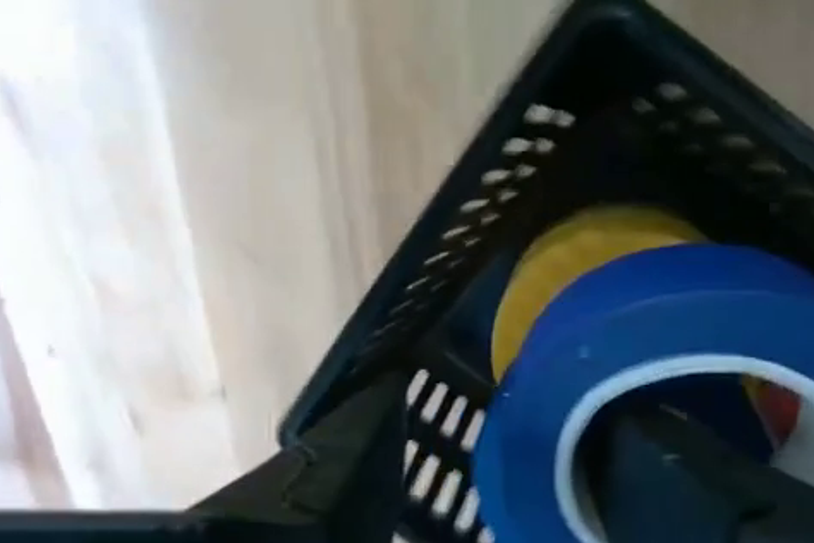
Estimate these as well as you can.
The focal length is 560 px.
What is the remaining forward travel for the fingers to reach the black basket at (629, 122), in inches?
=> 1.5 inches
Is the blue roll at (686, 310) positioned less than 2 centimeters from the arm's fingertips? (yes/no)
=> no
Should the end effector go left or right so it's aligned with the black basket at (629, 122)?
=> right
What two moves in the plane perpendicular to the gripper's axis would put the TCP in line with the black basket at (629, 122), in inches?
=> right by 1.3 inches / up by 2.1 inches
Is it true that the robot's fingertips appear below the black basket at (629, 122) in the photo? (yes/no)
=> yes
